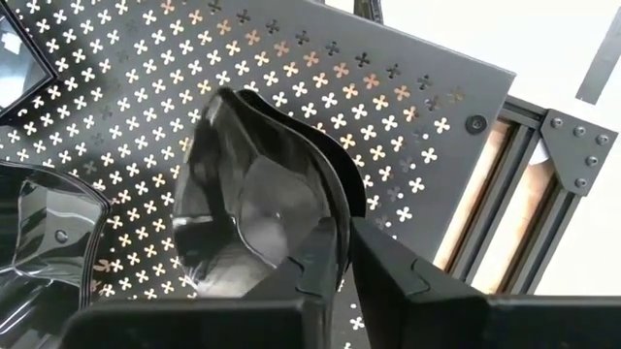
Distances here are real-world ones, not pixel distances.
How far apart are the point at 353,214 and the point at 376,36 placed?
0.289 ft

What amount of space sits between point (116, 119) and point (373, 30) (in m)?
0.143

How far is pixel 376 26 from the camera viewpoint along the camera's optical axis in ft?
0.498

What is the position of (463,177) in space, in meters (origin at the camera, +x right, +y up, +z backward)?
(0.072, -0.002, -0.155)

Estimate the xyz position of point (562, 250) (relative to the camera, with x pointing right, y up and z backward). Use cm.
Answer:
(22.8, -7.1, -29.0)

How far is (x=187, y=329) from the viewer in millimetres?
36

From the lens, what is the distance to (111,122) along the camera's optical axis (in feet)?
0.558

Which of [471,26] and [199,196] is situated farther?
[471,26]

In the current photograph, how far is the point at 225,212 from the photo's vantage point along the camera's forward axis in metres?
0.145

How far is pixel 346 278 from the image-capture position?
0.165 m

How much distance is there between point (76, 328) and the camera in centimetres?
3.5

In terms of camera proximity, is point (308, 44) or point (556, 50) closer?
point (308, 44)

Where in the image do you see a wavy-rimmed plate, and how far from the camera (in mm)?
[253, 203], 145 mm

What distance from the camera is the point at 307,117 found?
0.524 feet

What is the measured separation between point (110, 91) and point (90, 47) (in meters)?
0.025

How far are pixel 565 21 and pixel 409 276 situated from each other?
340mm

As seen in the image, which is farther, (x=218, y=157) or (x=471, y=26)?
(x=471, y=26)

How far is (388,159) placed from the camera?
0.158 meters
